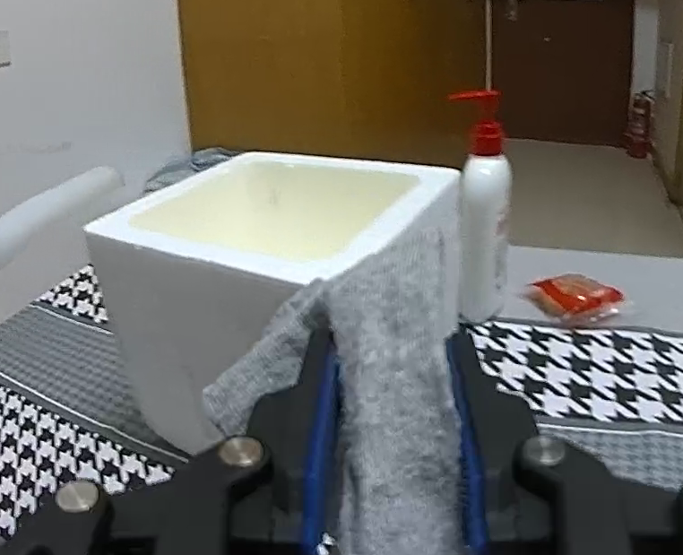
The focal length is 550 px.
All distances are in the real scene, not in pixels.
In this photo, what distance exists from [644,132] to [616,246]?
1.514 m

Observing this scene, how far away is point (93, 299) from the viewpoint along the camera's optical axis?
561 mm

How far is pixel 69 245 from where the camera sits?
4.499ft

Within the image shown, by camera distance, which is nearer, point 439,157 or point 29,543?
point 29,543

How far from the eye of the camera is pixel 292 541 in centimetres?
7.1

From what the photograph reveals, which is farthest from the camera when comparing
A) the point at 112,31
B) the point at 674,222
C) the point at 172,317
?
the point at 674,222

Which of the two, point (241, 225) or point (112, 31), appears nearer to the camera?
point (241, 225)

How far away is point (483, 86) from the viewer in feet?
11.614

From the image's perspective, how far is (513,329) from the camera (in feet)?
1.530

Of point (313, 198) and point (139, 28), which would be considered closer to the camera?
point (313, 198)

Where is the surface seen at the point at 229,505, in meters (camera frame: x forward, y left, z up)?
(0.074, 0.017, -0.033)

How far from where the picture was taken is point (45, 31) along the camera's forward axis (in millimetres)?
1143

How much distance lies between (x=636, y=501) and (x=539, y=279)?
0.490m

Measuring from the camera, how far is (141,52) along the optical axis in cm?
147.7

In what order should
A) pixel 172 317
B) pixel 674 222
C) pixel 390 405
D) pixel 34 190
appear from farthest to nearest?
pixel 674 222 → pixel 34 190 → pixel 172 317 → pixel 390 405

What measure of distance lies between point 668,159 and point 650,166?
490mm

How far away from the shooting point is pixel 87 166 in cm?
138.7

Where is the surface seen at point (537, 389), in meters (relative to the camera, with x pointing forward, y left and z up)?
(0.394, -0.146, -0.088)

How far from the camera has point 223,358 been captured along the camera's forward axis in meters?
0.281

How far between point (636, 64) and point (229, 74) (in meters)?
2.960

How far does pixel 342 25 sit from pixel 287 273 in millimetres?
1358

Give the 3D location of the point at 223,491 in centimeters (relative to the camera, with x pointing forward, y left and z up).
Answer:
(7.5, 1.7, -3.1)

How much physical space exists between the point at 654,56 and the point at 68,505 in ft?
13.178
